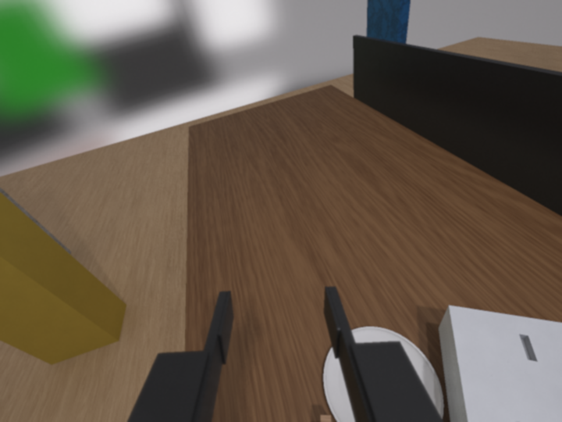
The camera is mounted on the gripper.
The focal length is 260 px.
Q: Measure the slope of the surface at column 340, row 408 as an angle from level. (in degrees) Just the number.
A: 16
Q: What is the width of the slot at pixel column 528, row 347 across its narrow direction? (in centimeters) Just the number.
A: 1.0
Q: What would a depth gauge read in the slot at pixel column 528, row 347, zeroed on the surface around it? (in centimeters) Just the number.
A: 1.2
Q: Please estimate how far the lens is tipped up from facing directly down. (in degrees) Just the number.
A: 50
